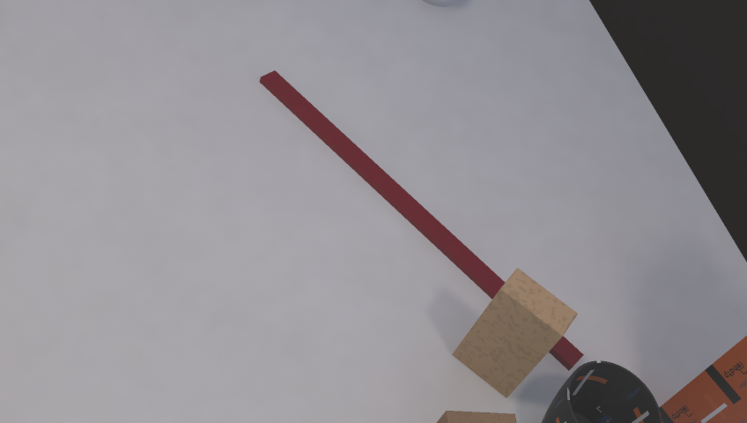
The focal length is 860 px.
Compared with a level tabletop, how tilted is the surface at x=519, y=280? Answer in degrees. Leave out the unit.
0
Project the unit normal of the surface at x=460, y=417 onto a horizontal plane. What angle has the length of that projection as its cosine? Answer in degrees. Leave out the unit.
90
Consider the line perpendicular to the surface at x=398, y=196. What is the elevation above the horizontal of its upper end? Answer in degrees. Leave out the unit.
90
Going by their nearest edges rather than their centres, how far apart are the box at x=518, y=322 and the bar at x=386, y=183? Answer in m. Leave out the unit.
0.030
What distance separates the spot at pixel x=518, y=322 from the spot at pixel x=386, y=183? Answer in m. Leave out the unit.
0.156
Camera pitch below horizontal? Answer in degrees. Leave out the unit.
47
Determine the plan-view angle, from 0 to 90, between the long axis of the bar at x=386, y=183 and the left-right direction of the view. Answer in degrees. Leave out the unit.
43
